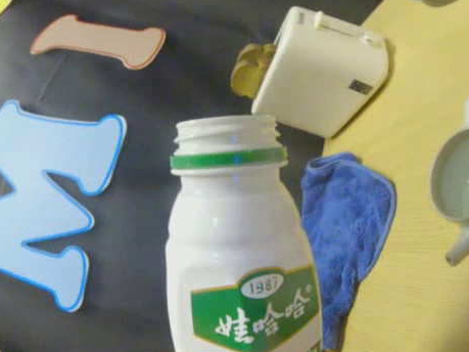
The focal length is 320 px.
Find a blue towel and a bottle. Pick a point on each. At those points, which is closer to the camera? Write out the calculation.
Blue towel: at (348, 192), depth ≈ 41.8 cm
Bottle: at (239, 262), depth ≈ 9.0 cm
Compare the depths: 9.0 < 41.8
Closer to the camera: bottle
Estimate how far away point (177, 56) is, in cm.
55.5
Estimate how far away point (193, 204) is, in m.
0.095
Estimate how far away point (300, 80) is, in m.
0.427
